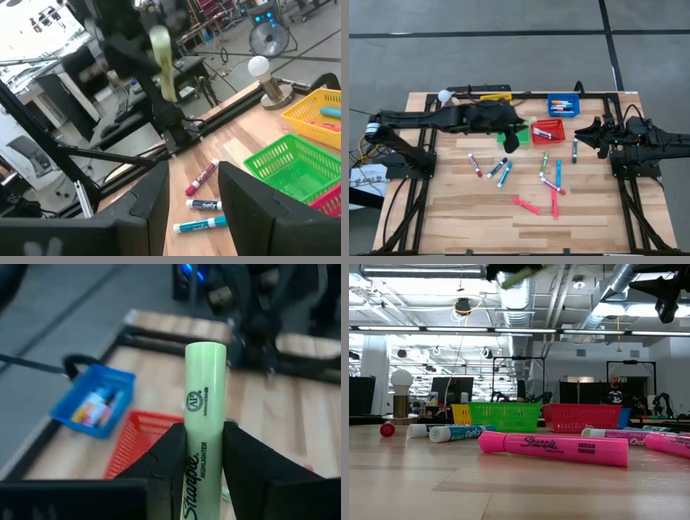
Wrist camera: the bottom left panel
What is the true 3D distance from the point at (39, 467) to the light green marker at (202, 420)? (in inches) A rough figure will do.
They're about 17 inches apart.
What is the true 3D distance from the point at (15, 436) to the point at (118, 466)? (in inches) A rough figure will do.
They're about 56 inches apart.
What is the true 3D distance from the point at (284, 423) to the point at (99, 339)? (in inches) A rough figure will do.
They're about 77 inches apart.
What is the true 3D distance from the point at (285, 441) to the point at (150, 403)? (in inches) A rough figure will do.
They're about 11 inches apart.
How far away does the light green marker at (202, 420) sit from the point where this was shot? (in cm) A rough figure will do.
9 centimeters from the camera.
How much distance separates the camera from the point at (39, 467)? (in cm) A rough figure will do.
Approximately 43 centimeters.
